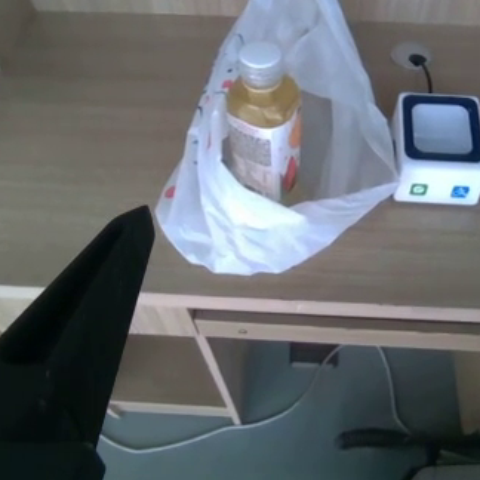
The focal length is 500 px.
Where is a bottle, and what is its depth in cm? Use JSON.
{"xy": [262, 100], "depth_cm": 41.1}
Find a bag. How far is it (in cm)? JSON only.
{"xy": [237, 233], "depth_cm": 41.7}
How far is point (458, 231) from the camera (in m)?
0.504
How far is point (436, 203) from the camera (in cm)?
52.5
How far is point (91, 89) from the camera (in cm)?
63.0
